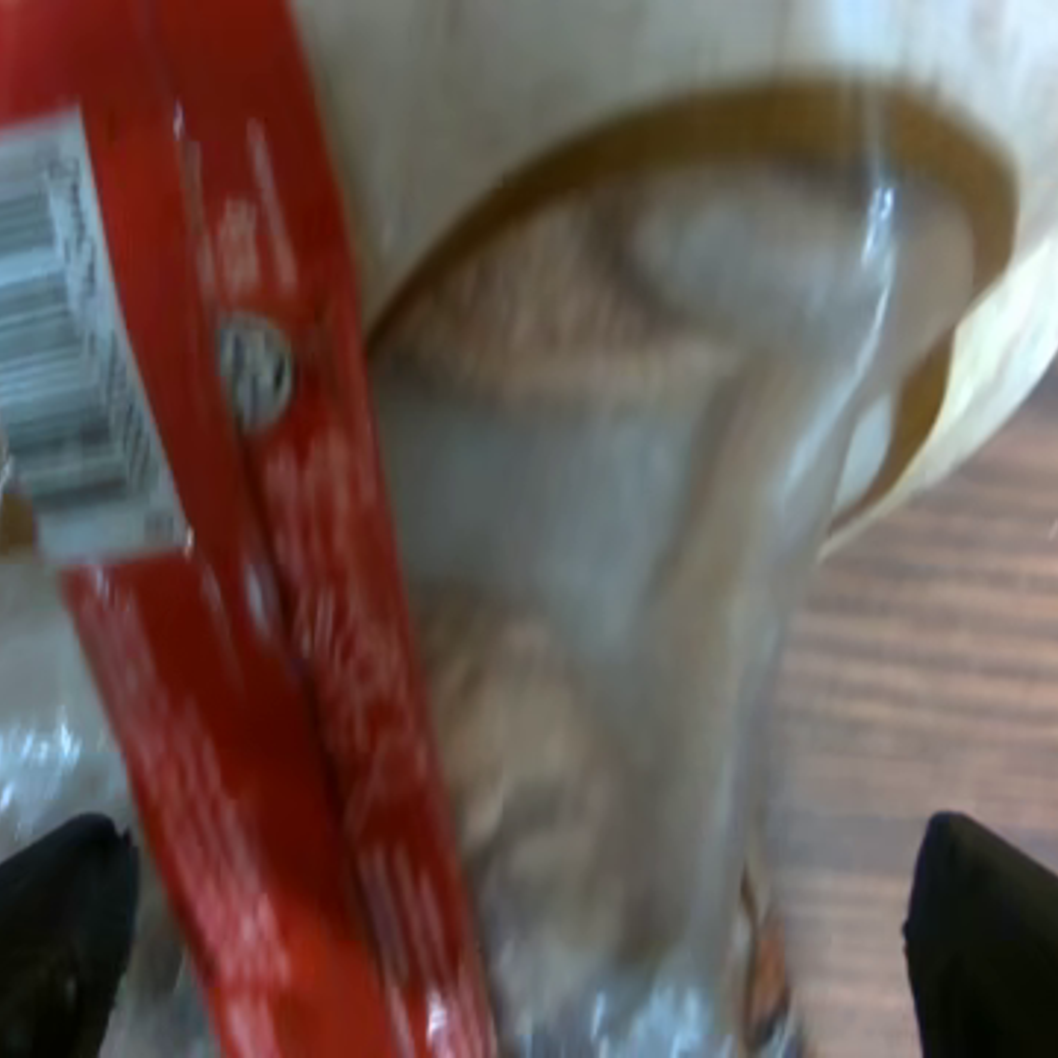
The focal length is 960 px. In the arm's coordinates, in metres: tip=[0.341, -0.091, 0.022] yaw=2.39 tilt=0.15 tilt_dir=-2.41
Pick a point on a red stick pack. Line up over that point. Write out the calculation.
Red stick pack: at (101, 121)
Where the gripper would land: (495, 868)
Offset right in the picture ≈ -0.030 m
Offset up in the picture ≈ 0.068 m
Picture right, in the arm's axes = (cos(yaw), sin(yaw)) = (cos(2.39), sin(2.39)) = (-0.731, 0.683)
Picture up, in the arm's axes = (-sin(yaw), cos(yaw)) = (-0.683, -0.731)
Move = offset right × picture right + offset up × picture up = -0.030 × (-0.731, 0.683) + 0.068 × (-0.683, -0.731) = (-0.025, -0.070) m
Goal = tip + move = (0.341, -0.091) + (-0.025, -0.070) = (0.316, -0.161) m
Distance to move = √((-0.025)² + (-0.070)²) = 0.074 m
Lined up before the move (within 0.02 m)? 0.074 ≥ 0.02, so no
